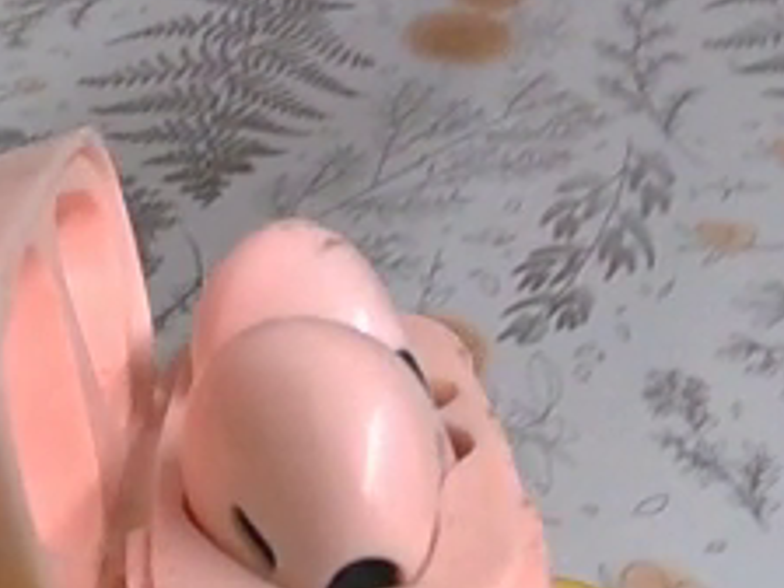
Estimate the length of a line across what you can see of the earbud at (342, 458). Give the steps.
Physical size ≈ 1.3 cm
Edges: (180, 458), (442, 458)
Apparent size = 442 − 180 = 262 px
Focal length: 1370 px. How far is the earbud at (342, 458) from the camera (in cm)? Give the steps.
Distance = focal length × physical size / apparent size = 1370 × 1.3 / 262 = 6.8 cm
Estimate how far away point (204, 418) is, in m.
0.066
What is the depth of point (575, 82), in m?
0.489
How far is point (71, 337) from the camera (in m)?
0.069
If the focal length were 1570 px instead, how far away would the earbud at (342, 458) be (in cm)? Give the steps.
Distance = focal length × physical size / apparent size = 1570 × 1.3 / 262 = 7.8 cm
